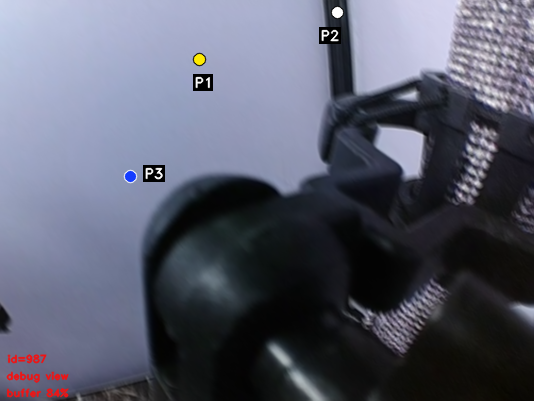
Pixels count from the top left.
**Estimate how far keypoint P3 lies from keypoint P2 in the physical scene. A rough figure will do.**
It comes to 424 mm.

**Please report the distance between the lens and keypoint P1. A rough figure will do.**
489 mm.

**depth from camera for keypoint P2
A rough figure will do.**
Estimated at 549 mm.

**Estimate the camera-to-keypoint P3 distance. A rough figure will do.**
Maybe 488 mm.

